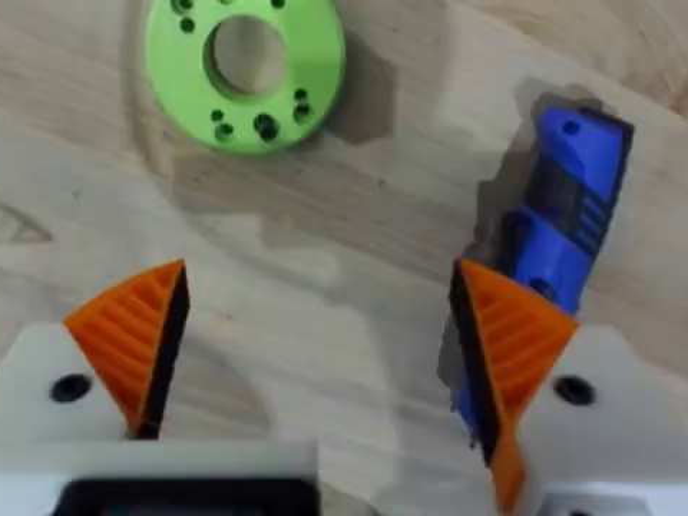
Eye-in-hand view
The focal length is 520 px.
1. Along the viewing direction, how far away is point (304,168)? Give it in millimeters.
276 mm
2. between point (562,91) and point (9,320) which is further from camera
point (9,320)
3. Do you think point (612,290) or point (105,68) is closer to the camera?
point (105,68)
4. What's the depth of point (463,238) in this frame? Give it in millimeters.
306 mm
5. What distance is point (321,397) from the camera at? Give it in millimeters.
365 mm
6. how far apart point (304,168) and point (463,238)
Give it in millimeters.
101 mm
